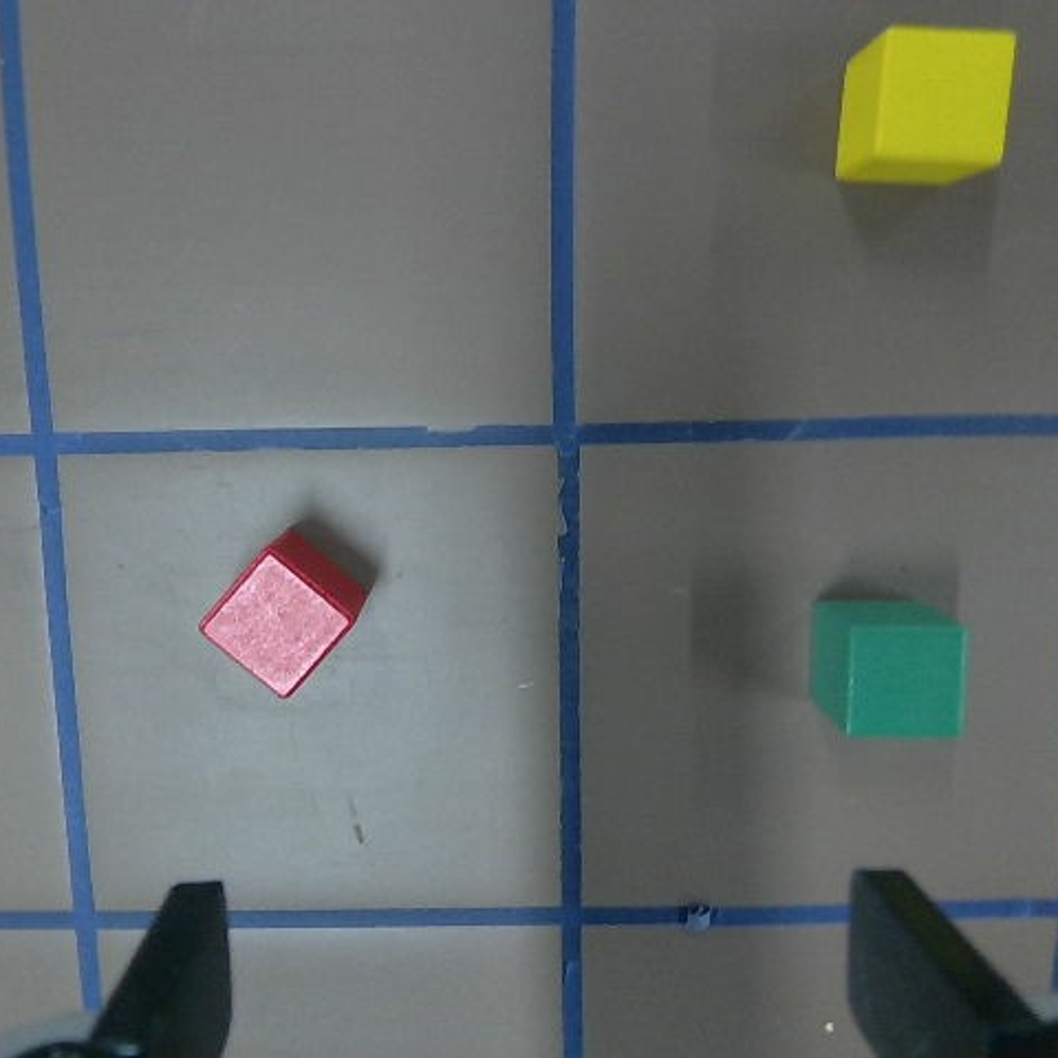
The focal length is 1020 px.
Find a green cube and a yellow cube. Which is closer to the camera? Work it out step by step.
Green cube: at (889, 660), depth ≈ 41.1 cm
Yellow cube: at (926, 89), depth ≈ 37.1 cm
Compare the depths: 37.1 < 41.1
Answer: yellow cube
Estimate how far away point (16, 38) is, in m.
0.41
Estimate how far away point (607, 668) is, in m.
0.46
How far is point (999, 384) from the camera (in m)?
0.43
